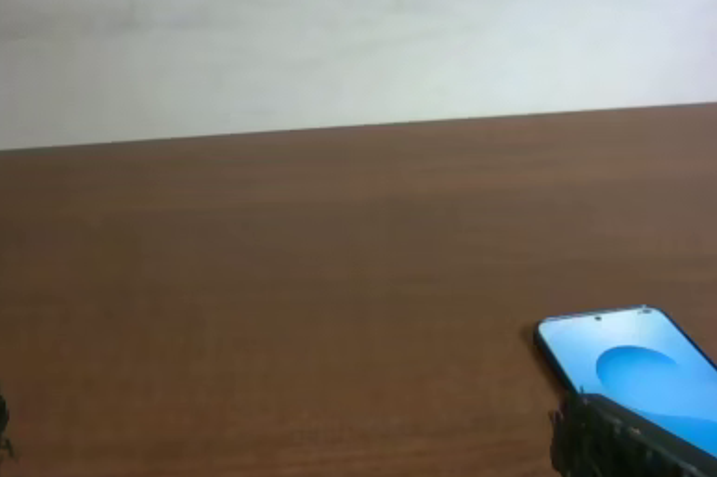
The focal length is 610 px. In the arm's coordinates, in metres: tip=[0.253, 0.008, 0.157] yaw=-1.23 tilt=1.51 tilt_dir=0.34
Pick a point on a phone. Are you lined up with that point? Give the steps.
Phone: pixel (621, 355)
Going straight down, the gripper lands: below the picture
Error right in the picture ~ 0.160 m
Error up in the picture ~ 0.170 m
Picture right, in the arm's axes = (cos(yaw), sin(yaw)) = (cos(-1.23), sin(-1.23)) = (0.334, -0.942)
Picture up, in the arm's axes = (-sin(yaw), cos(yaw)) = (0.942, 0.334)
Move = error right * picture right + error up * picture up = 0.160 * (0.334, -0.942) + 0.170 * (0.942, 0.334) = (0.214, -0.094) m
Target = tip + move = (0.253, 0.008) + (0.214, -0.094) = (0.467, -0.086) m
Length of the move = sqrt(0.214**2 + (-0.094)**2) = 0.234 m
Lined up (within 0.02 m)? 0.234 >= 0.02, so no
